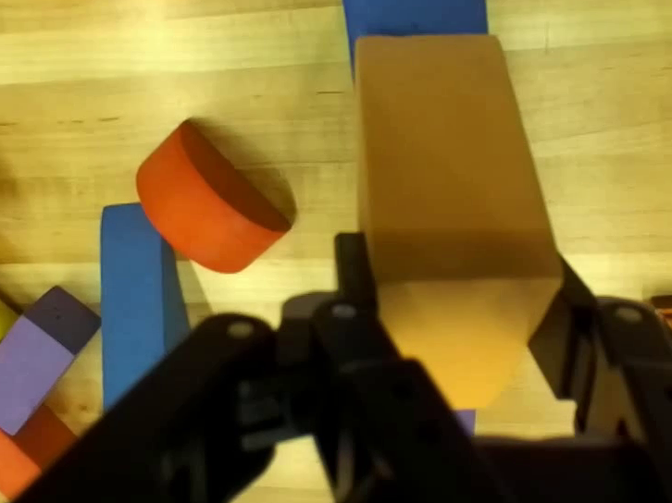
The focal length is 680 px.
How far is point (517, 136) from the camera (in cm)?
15.6
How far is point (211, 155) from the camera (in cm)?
34.5
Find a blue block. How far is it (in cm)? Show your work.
Position in the image: (143, 311)
Edges: (101, 306), (184, 304)
Span in pixels = sqrt((184 - 101)^2 + (306 - 304)^2) = 83 px
Physical span: about 4.3 cm
Distance from the camera = focal length * physical span / span in pixels = 680 * 4.3 / 83 = 35.2 cm
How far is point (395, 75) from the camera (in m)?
0.167
